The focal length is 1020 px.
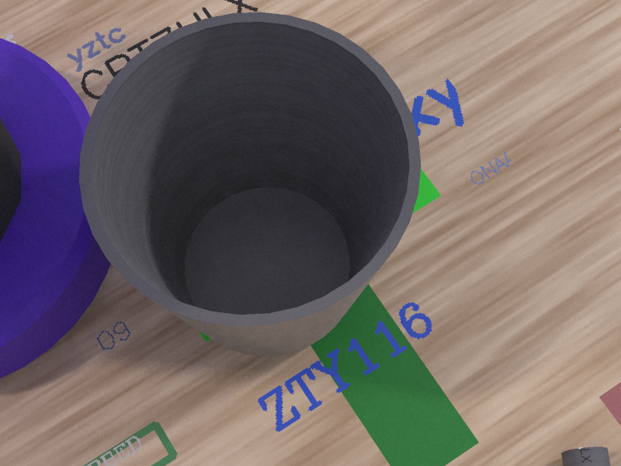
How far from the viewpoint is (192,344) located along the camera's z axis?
1.124ft

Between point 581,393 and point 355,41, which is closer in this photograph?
point 581,393

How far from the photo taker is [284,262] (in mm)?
348

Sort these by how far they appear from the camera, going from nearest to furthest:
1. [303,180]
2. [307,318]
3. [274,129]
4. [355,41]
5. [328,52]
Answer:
[307,318]
[328,52]
[274,129]
[303,180]
[355,41]

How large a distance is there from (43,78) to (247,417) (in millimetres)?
130

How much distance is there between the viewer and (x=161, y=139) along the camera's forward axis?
305mm

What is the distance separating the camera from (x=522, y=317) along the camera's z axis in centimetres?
34.4

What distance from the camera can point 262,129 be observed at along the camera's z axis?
32.6 centimetres

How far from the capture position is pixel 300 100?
0.308m

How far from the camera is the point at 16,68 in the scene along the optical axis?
339 millimetres

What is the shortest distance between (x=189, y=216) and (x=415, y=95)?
95mm

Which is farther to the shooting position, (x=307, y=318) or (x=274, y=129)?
(x=274, y=129)

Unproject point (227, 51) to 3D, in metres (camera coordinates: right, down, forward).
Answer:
(-0.024, -0.051, 0.290)

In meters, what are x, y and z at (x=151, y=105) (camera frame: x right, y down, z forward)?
(-0.045, -0.036, 0.291)

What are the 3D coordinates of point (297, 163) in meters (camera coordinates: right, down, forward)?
(-0.004, -0.023, 0.340)

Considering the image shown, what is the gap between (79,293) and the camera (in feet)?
1.082

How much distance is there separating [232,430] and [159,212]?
0.075 m

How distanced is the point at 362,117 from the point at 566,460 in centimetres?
12.5

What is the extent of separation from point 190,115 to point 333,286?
0.078 m

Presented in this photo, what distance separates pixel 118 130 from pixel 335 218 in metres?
0.096

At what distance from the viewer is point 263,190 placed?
0.357m

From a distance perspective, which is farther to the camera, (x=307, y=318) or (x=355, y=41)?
(x=355, y=41)

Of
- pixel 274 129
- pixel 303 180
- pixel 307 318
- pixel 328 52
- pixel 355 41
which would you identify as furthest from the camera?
pixel 355 41
